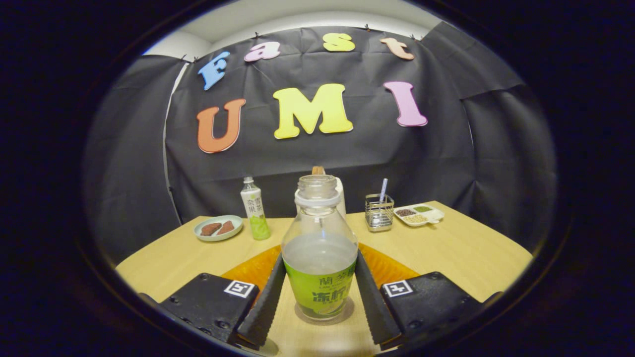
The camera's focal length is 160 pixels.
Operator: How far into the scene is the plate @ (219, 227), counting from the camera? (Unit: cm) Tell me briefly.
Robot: Measured from the camera, the plate @ (219, 227) is 48.5 cm away.
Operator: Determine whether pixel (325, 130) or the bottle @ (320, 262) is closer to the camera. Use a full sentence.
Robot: Of the two, pixel (325, 130) and the bottle @ (320, 262), the one nearest the camera is the bottle @ (320, 262).
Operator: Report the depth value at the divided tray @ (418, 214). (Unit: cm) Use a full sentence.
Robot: Relative to the camera, the divided tray @ (418, 214) sits at a depth of 45.8 cm.
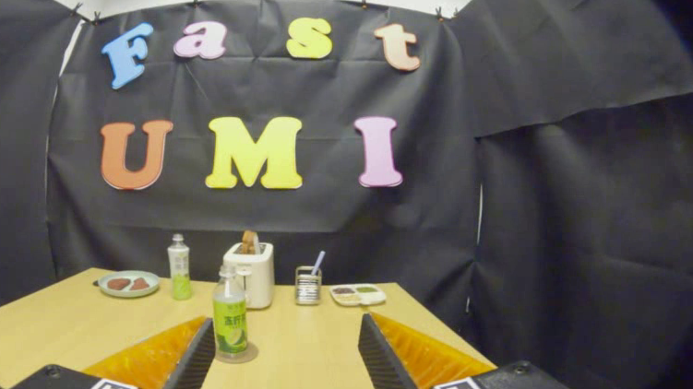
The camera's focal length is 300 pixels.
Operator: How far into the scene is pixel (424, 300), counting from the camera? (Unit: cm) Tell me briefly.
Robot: Measured from the camera, pixel (424, 300) is 107.1 cm away.
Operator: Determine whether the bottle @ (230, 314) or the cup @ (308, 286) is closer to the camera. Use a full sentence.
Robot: Of the two, the bottle @ (230, 314) and the cup @ (308, 286), the one nearest the camera is the bottle.
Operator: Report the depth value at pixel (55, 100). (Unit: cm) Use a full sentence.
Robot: Relative to the camera, pixel (55, 100) sits at a depth of 76.4 cm.
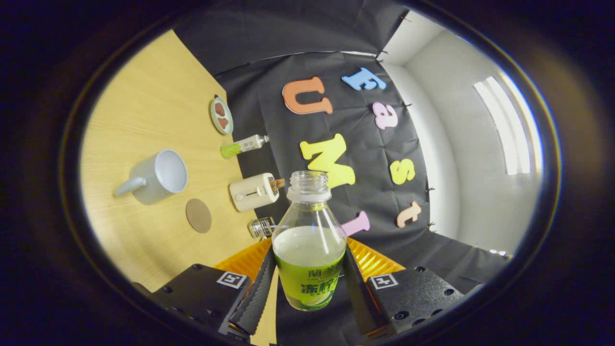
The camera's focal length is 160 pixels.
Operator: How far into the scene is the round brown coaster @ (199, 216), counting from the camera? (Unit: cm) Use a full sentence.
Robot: Measured from the camera, the round brown coaster @ (199, 216) is 32.8 cm away.
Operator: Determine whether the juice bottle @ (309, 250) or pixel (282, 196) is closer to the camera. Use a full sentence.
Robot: Of the two, the juice bottle @ (309, 250) and pixel (282, 196), the one nearest the camera is the juice bottle @ (309, 250).
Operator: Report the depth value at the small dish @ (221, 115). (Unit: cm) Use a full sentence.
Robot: Relative to the camera, the small dish @ (221, 115) sits at a depth of 57.2 cm.
